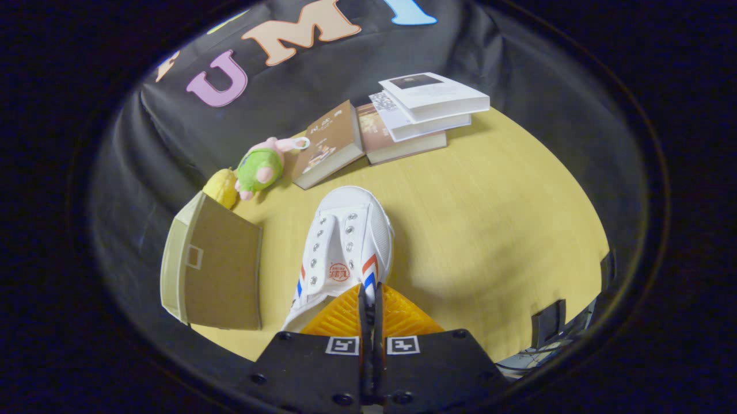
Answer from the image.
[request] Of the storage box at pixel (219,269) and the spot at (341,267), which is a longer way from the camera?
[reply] The farther one is the storage box at pixel (219,269).
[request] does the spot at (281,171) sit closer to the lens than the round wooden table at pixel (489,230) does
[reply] no
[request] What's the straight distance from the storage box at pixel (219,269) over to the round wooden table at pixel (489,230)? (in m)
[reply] Somewhere around 0.442m.
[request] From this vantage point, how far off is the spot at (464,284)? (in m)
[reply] That's 0.216m.
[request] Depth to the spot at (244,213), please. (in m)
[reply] Estimated at 0.448m.
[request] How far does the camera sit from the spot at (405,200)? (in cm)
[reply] It's roughly 31.0cm from the lens.
